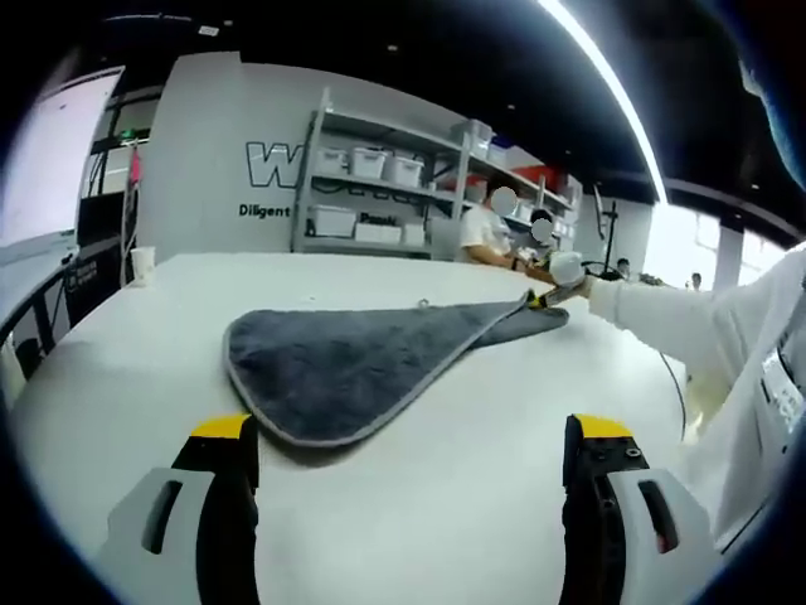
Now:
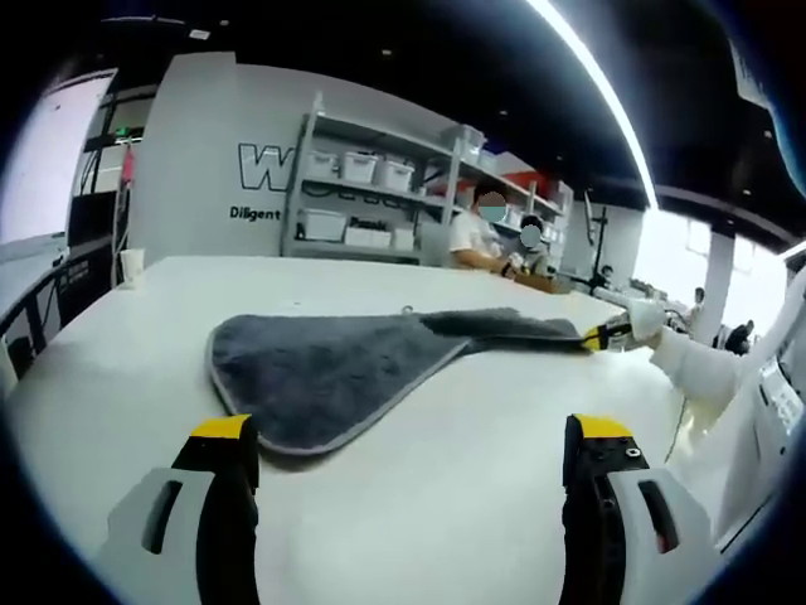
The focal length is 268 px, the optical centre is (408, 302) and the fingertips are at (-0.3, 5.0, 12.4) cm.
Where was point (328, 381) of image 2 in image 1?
[348, 375]
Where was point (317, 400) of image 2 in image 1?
[338, 394]
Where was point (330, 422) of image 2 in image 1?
[351, 416]
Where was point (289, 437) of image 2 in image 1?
[310, 431]
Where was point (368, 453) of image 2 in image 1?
[385, 447]
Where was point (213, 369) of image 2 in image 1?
[230, 366]
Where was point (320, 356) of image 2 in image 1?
[340, 350]
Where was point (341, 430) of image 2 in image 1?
[364, 423]
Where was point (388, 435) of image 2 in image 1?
[405, 430]
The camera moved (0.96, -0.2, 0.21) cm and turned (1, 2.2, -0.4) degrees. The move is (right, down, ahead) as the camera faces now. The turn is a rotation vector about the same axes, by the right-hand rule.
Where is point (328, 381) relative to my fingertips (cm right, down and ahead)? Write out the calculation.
In image 1: (348, 375)
Lens distortion: small
Corrected for the turn = (348, 375) rotated by (-1, -2.2, 0.4) degrees = (336, 380)
Shift in x = 336 - 328 = 8 px, too small to triangulate
Depth by eye ≈ 26.0 cm
Right of the camera ≈ -8.3 cm
Down from the camera ≈ 8.1 cm
Offset = (right, down, depth) - fingertips = (-8.3, 8.1, 26.0) - (-0.3, 5.0, 12.4) = (-8.0, 3.1, 13.6) cm
Between the fingers? no
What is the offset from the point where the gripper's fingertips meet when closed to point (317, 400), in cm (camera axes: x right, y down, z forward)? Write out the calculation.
In image 1: (338, 394)
Lens distortion: small
Corrected for the turn = (338, 394) rotated by (-1, -2.2, 0.4) degrees = (326, 400)
Shift in x = 326 - 317 = 9 px, too small to triangulate
Depth by eye ≈ 22.7 cm
Right of the camera ≈ -8.4 cm
Down from the camera ≈ 9.1 cm
Offset = (right, down, depth) - fingertips = (-8.4, 9.1, 22.7) - (-0.3, 5.0, 12.4) = (-8.1, 4.1, 10.3) cm
Between the fingers? no
